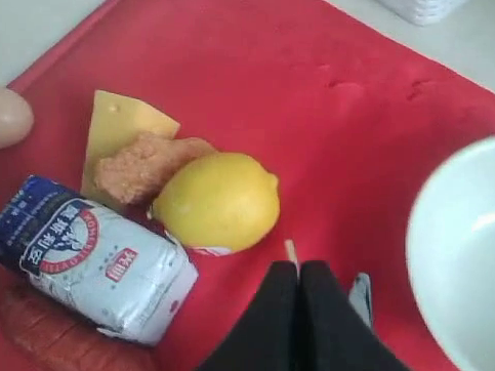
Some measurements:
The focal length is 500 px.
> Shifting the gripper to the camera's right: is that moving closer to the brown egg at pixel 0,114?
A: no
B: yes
A: no
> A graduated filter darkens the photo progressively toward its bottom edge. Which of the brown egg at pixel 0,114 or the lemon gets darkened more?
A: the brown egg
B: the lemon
B: the lemon
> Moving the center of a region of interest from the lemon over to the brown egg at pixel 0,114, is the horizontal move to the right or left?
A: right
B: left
B: left
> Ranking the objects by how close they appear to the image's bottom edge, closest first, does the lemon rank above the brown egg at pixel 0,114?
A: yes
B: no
A: yes
